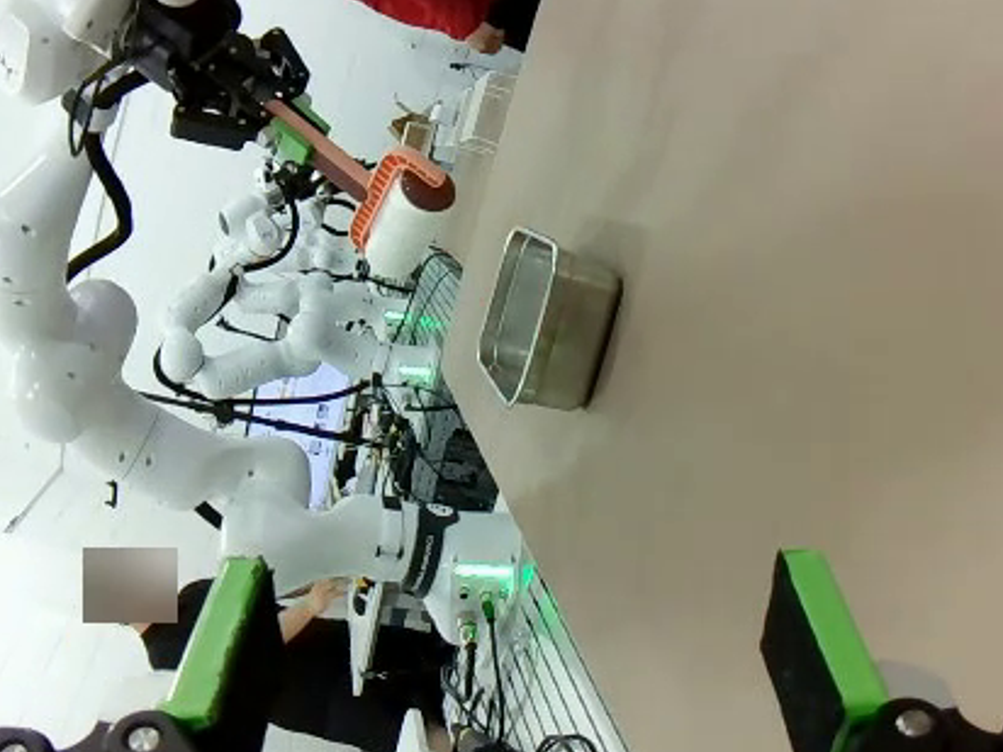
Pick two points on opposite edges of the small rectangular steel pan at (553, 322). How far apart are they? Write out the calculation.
Physical span ≈ 11.3 cm
Edges: (528, 405), (568, 252)
Span in the image = √((568 − 528)² + (405 − 252)²) = 158 px
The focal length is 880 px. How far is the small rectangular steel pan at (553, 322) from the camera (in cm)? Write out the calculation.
Depth = focal length × physical span / span in the image = 880 × 11.3 / 158 = 62.9 cm
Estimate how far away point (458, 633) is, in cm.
112.7
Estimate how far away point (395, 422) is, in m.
2.398
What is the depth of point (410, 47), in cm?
435.8
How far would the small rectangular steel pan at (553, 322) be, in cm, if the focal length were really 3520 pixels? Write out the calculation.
Depth = focal length × physical span / span in the image = 3520 × 11.3 / 158 = 251.7 cm
